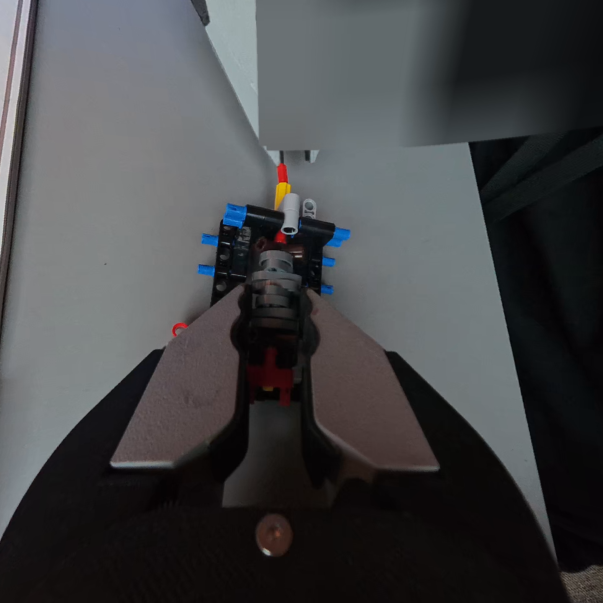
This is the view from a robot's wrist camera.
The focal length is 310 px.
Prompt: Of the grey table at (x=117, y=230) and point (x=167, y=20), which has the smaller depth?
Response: the grey table at (x=117, y=230)

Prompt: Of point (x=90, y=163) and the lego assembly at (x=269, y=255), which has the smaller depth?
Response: the lego assembly at (x=269, y=255)

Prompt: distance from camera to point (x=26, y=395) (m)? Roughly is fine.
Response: 0.12 m

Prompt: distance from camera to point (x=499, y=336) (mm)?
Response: 209 mm

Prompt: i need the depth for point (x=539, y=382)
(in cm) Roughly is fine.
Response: 21 cm

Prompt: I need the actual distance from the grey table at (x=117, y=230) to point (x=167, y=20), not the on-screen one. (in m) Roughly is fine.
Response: 0.16 m

